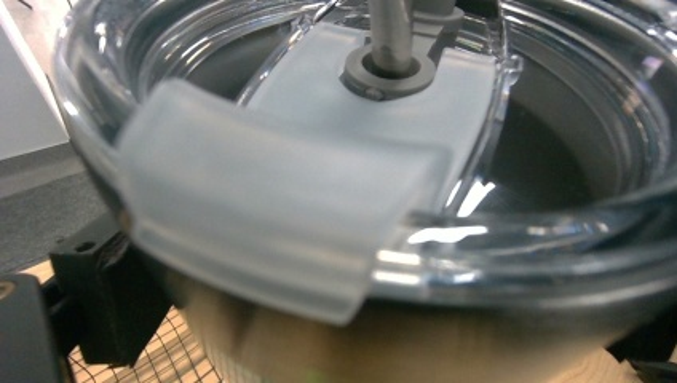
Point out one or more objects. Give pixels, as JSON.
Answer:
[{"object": "clear plastic lid", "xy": [559, 232]}]

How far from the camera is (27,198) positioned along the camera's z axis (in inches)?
51.43

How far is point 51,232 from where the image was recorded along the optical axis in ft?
3.90

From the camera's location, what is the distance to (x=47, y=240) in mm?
1162

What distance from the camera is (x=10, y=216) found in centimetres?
123.5

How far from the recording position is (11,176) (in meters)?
1.39

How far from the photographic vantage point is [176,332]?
31.4 centimetres

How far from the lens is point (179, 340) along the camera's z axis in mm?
309

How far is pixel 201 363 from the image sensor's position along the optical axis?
29.7cm
